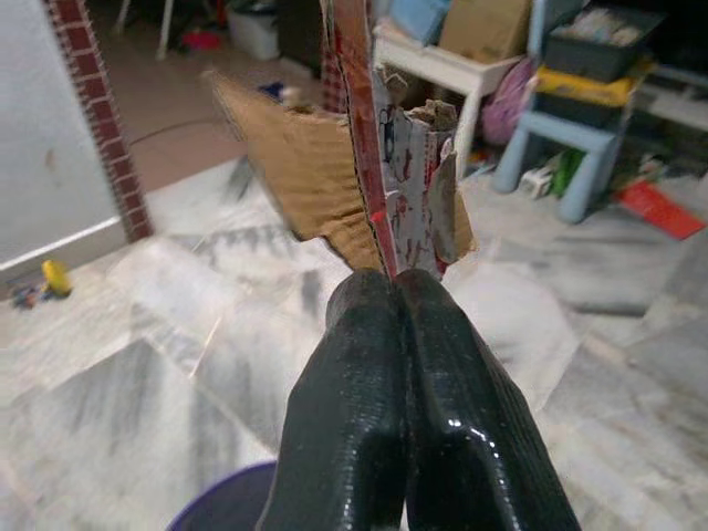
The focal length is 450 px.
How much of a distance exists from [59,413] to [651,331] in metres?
1.420

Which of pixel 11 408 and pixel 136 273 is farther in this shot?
pixel 136 273

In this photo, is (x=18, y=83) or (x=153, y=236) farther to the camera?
(x=153, y=236)

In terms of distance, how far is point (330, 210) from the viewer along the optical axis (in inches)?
5.38

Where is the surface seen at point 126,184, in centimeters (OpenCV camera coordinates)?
(-59.5, -20.6, 116.2)

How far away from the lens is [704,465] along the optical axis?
0.921 metres

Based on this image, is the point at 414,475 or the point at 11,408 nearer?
the point at 414,475

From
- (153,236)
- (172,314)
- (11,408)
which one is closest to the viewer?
(11,408)

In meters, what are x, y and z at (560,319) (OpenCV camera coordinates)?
(0.550, 0.150, 1.184)

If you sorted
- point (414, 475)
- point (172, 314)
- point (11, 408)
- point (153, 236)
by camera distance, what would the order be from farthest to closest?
point (153, 236) > point (172, 314) > point (11, 408) > point (414, 475)

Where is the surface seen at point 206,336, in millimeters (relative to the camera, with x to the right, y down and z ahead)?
(-348, 175, 1049)

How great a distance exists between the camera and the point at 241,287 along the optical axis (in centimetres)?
117.2

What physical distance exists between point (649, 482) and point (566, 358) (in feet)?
0.963

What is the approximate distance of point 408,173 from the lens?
13.9 centimetres

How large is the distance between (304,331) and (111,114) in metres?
0.691

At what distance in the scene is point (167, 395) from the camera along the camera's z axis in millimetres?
935

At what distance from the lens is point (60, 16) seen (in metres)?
0.894

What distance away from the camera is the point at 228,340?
1045mm

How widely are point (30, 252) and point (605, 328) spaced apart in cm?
147.5

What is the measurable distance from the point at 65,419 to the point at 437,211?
995 millimetres

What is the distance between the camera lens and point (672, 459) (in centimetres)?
92.2

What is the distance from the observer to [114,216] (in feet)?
3.932

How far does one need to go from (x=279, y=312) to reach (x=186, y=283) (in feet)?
0.874
